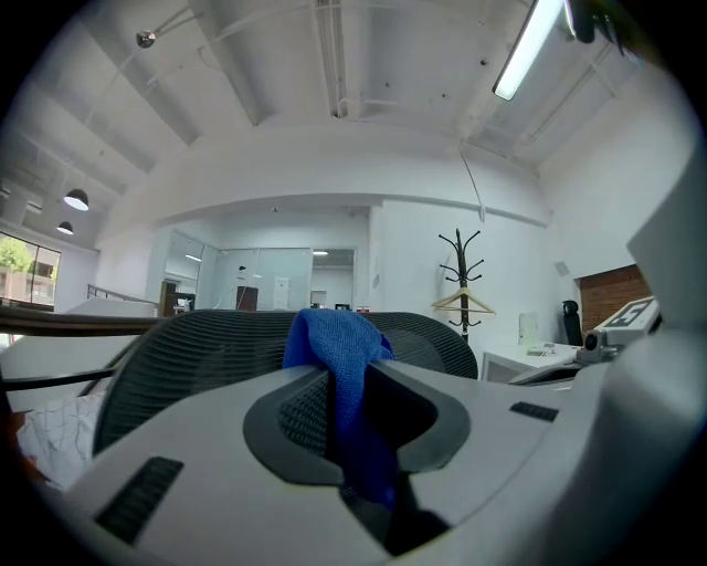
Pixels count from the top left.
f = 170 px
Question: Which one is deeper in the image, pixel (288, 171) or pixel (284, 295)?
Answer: It's pixel (284, 295).

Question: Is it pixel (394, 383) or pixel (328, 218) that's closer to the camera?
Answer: Pixel (394, 383) is in front.

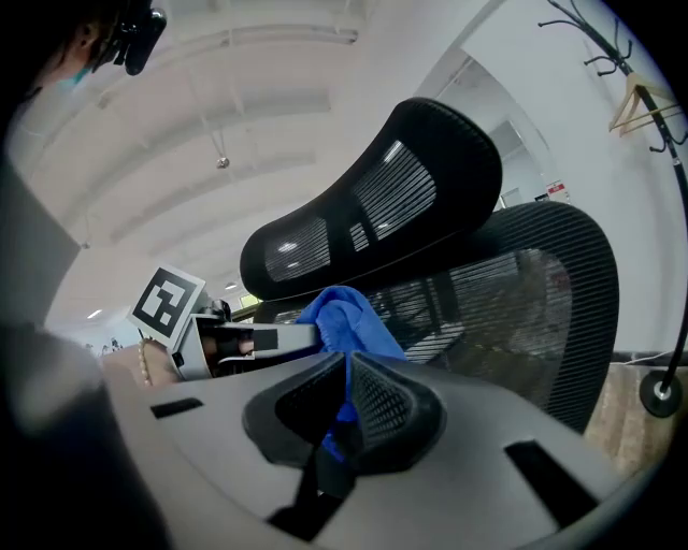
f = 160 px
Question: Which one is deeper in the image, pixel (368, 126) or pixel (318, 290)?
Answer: It's pixel (368, 126).

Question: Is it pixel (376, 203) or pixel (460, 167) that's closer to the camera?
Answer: Pixel (460, 167) is in front.

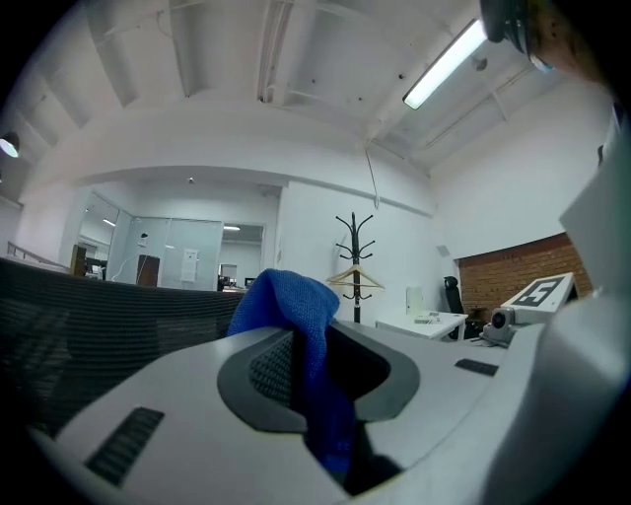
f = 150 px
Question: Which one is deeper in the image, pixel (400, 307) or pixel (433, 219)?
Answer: It's pixel (433, 219).

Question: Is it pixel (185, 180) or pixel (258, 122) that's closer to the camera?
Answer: Pixel (258, 122) is in front.

